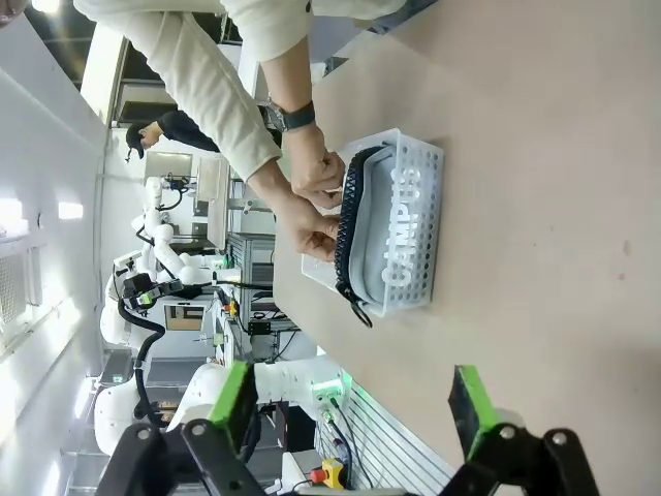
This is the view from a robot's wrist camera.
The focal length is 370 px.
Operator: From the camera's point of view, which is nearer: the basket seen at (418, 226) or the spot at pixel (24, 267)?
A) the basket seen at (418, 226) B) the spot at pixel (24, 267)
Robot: A) the basket seen at (418, 226)
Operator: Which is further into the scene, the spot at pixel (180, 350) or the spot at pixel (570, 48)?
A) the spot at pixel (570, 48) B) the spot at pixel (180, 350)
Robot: B) the spot at pixel (180, 350)
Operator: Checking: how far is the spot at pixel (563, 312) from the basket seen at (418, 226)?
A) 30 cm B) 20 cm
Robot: B) 20 cm
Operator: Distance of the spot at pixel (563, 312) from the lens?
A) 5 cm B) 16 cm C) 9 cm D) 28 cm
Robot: D) 28 cm
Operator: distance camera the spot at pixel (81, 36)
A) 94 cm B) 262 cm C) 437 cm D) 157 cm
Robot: C) 437 cm
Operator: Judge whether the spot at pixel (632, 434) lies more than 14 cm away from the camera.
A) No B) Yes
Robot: B) Yes
